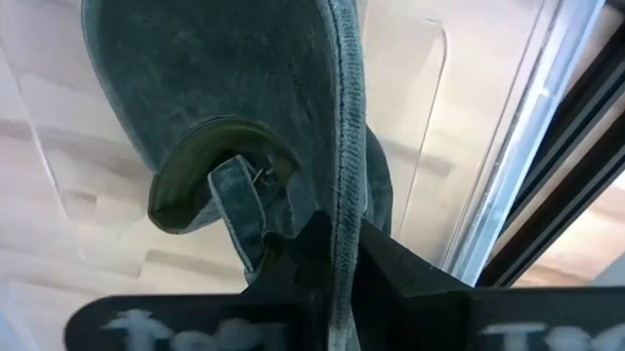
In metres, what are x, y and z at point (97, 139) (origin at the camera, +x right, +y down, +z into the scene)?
(-0.171, -0.026, 0.252)

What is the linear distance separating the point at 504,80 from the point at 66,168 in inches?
13.97

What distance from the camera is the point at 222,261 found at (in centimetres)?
31.8

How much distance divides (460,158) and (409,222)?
0.074 meters

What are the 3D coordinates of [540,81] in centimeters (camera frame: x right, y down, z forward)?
(17.1, -6.8, 23.5)

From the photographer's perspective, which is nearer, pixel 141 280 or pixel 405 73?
pixel 405 73

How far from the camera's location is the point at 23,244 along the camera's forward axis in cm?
30.0

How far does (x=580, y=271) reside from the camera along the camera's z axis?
33.9cm

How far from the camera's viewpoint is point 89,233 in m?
0.296

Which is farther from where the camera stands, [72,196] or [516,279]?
[516,279]

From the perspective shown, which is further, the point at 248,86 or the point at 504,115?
the point at 504,115

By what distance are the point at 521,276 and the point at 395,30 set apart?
0.961ft

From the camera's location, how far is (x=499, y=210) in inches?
11.19

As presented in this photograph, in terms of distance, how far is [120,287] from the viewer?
0.328 m

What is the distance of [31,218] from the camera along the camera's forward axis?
286 millimetres

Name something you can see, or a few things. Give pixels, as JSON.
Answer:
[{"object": "buckle", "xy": [260, 175]}]

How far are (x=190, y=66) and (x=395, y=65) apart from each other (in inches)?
5.38

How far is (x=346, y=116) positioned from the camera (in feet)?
0.240
